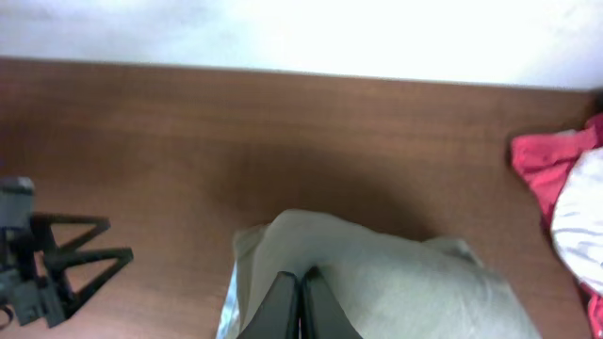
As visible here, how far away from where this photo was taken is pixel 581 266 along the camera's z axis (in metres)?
0.41

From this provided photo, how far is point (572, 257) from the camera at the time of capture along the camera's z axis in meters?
0.42

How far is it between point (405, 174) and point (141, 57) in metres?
0.56

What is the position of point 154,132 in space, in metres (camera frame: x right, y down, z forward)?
(-0.277, -0.070, 0.587)

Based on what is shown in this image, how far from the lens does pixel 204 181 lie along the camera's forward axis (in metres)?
0.54

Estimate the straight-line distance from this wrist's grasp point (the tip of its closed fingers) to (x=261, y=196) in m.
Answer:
0.43

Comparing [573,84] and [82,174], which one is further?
[82,174]

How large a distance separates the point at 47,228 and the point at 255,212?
10.74 inches

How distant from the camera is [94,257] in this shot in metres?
0.30

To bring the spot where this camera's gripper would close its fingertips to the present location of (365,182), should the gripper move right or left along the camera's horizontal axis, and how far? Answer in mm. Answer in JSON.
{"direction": "right", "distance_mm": 110}

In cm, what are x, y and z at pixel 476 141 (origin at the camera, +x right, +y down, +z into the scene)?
(29.4, -4.4, 50.3)

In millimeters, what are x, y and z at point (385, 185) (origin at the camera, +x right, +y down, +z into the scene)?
(142, 29, 499)

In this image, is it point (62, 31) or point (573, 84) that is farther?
point (62, 31)

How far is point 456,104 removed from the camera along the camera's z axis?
0.53m

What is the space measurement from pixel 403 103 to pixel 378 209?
19.7 cm

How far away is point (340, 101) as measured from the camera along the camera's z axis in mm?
557

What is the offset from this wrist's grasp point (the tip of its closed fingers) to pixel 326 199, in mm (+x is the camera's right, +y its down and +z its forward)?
(46, 16, 410)

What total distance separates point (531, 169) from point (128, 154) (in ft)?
2.27

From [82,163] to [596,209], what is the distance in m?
0.86

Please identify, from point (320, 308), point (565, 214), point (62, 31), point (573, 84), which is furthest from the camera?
point (62, 31)

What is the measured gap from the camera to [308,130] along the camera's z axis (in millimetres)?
547

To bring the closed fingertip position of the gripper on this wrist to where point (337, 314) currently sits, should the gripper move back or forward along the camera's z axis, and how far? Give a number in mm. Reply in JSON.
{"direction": "back", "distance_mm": 32}

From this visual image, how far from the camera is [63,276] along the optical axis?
28.2 cm

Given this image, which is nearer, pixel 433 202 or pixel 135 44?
pixel 433 202

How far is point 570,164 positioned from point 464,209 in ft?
0.54

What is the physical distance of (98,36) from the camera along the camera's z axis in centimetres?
57.0

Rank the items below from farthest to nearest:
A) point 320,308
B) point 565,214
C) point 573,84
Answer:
1. point 573,84
2. point 565,214
3. point 320,308
